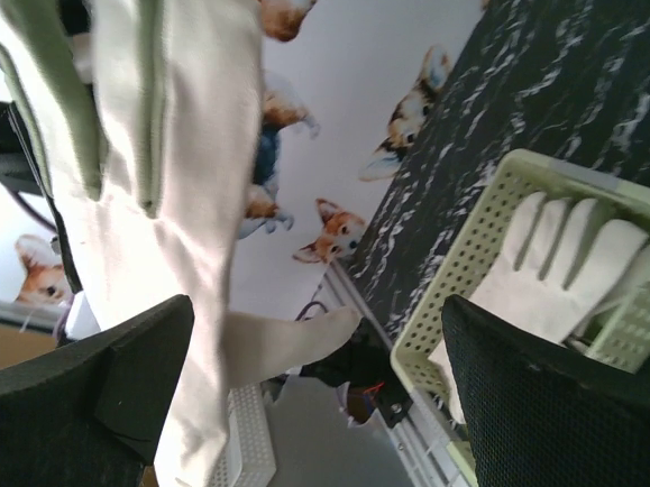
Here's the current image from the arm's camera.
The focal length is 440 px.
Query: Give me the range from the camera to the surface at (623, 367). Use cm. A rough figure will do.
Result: About 37 centimetres.
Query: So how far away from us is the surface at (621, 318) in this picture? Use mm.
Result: About 337 millimetres.
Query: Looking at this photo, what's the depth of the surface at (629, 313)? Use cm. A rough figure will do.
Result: About 34 centimetres.
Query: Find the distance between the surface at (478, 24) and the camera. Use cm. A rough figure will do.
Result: About 77 centimetres.
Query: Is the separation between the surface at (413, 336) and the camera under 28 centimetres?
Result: No.
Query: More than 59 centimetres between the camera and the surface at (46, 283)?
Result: Yes.
